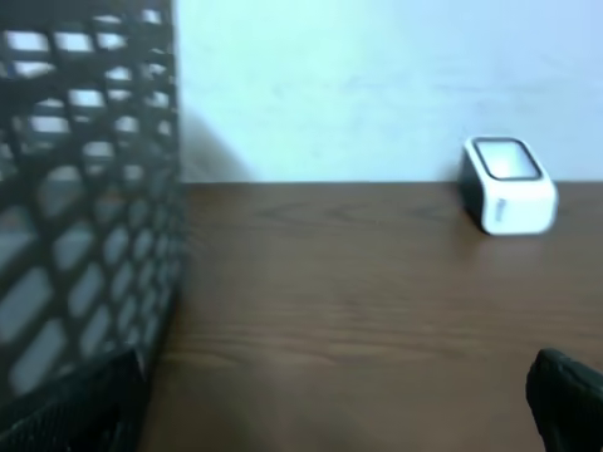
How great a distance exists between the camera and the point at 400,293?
15.32 inches

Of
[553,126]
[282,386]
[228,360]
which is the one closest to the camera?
[282,386]

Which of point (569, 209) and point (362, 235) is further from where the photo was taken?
point (569, 209)

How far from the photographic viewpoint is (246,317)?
0.36 metres

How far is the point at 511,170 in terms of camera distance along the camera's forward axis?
1.575 ft

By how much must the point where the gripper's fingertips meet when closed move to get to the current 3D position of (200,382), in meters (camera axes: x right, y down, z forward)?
(-0.080, 0.082, 0.211)

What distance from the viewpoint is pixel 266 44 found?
0.54 meters

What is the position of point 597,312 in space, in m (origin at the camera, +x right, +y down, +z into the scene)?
(0.275, 0.080, 0.357)

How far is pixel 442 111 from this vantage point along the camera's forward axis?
0.58m

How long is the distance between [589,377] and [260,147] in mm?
570

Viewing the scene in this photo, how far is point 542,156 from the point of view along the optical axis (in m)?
0.61

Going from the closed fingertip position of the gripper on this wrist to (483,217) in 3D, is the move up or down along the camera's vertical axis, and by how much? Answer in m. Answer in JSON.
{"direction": "up", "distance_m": 0.044}

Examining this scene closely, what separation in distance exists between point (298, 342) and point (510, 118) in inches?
18.55

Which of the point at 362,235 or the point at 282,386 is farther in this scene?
the point at 362,235

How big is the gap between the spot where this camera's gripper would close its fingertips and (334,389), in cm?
22.0

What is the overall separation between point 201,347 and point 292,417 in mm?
99

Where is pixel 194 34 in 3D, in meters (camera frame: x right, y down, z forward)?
(-0.138, -0.247, 0.536)

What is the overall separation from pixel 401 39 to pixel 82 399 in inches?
22.08

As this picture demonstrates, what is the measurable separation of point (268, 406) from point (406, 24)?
1.586ft

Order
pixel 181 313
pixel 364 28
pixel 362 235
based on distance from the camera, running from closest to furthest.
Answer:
1. pixel 181 313
2. pixel 362 235
3. pixel 364 28

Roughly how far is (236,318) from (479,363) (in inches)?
8.09

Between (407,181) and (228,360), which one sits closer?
(228,360)

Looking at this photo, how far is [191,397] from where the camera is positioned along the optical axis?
295mm

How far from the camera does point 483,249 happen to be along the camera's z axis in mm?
452

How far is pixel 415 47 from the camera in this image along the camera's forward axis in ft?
1.76

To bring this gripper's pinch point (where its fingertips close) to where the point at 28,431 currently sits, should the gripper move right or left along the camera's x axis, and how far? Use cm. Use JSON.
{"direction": "left", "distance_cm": 4.9}

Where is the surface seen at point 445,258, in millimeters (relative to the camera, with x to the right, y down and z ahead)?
(159, 35, 439)
